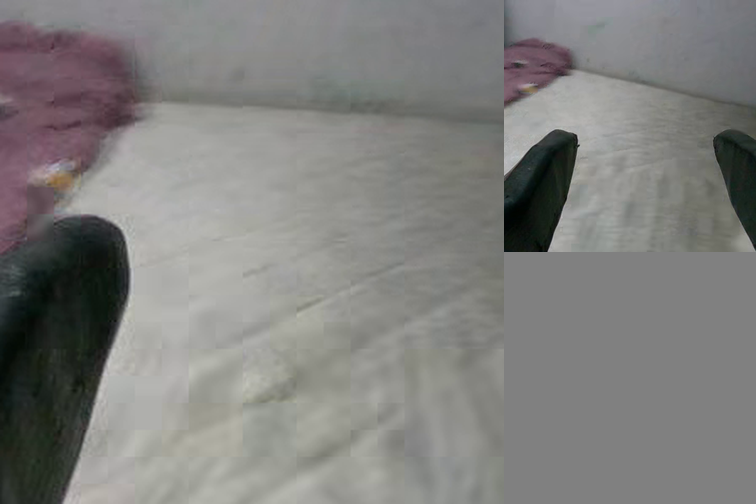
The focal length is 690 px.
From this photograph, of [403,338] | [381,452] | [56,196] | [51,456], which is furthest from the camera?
[56,196]

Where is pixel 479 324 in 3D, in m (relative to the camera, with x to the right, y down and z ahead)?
(0.266, 0.085, 0.795)

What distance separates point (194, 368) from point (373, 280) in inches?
10.72

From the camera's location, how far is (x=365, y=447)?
632 mm

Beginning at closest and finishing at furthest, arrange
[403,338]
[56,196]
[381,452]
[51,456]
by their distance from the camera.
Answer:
1. [51,456]
2. [381,452]
3. [403,338]
4. [56,196]

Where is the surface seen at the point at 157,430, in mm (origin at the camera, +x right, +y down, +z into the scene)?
(-85, 163, 649)

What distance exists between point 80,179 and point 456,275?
1.982 feet

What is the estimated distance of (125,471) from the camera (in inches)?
23.87

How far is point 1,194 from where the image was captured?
1.006 m

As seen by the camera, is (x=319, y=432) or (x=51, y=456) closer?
(x=51, y=456)

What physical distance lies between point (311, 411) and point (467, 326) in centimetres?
23.7

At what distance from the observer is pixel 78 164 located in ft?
3.703

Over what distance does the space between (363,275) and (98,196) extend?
432 millimetres

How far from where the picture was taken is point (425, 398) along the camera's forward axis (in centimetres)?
68.8

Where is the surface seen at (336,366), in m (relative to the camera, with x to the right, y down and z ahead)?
(0.090, 0.121, 0.731)

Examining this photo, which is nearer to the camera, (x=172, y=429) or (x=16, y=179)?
(x=172, y=429)

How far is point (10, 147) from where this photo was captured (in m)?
1.147

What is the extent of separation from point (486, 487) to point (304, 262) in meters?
0.393

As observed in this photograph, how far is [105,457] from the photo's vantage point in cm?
61.9

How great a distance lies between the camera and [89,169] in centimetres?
115.2

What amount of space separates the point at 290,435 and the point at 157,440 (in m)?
0.121

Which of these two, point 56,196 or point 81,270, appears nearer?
point 81,270

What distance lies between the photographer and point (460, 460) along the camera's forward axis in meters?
0.617
